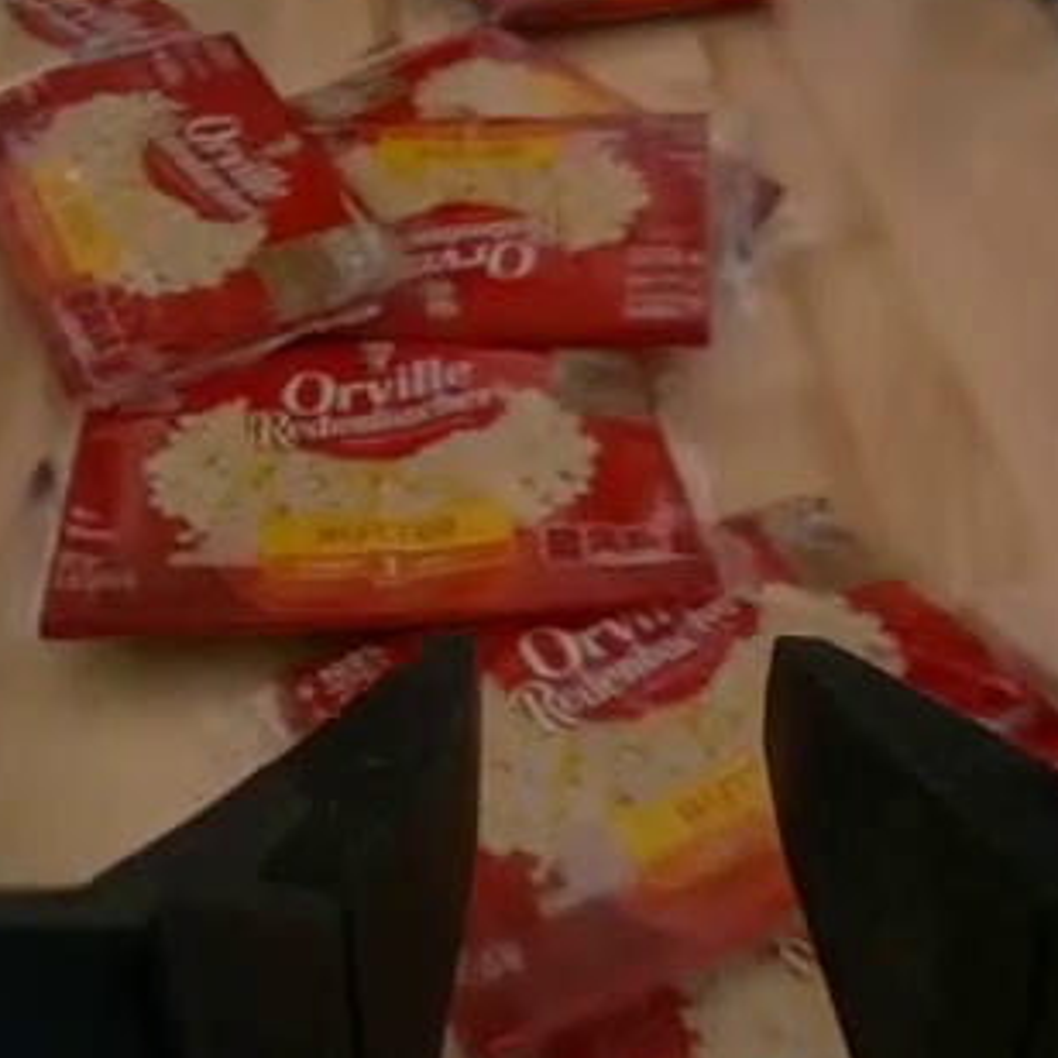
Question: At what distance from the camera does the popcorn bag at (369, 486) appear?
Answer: 28.6 centimeters

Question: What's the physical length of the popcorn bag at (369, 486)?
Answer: 15.4 centimeters

